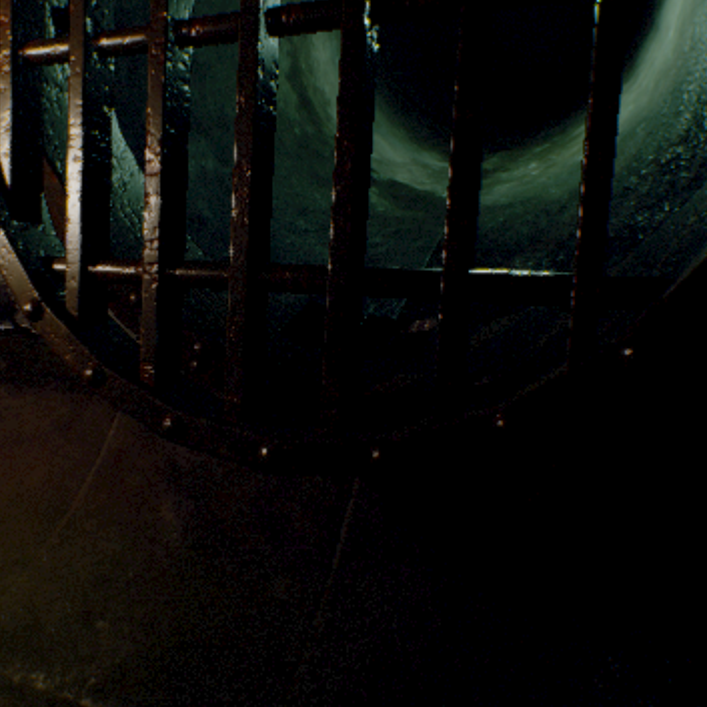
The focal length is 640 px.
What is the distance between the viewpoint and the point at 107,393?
191 centimetres

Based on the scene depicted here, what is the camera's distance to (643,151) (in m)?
3.51

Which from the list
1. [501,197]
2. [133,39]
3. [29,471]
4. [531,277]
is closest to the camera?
[531,277]

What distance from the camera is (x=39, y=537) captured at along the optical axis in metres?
2.68

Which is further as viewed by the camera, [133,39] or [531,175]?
[531,175]

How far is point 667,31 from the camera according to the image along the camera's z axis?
4.72 metres

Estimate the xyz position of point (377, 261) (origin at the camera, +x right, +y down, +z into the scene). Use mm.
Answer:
(116, -544, 3821)

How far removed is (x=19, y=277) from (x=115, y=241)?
0.71 meters

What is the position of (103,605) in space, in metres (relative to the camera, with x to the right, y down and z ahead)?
(-0.98, 0.98, 2.39)

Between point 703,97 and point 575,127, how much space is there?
2983 millimetres

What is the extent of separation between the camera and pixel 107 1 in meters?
1.98

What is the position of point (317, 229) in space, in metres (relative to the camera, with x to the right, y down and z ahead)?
(-0.25, -0.77, 3.95)

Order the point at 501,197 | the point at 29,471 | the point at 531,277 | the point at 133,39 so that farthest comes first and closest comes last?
the point at 501,197
the point at 29,471
the point at 133,39
the point at 531,277

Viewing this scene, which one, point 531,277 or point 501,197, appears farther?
point 501,197

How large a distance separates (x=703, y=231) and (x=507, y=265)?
1357mm

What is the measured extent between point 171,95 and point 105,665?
1.94m

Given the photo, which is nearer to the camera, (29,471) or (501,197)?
(29,471)

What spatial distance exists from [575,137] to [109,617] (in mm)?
4937

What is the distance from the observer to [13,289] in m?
1.99

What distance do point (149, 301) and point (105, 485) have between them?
1.33m

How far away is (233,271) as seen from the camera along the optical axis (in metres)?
1.82

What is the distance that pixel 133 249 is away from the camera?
2.71m

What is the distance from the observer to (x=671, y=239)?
2316 millimetres
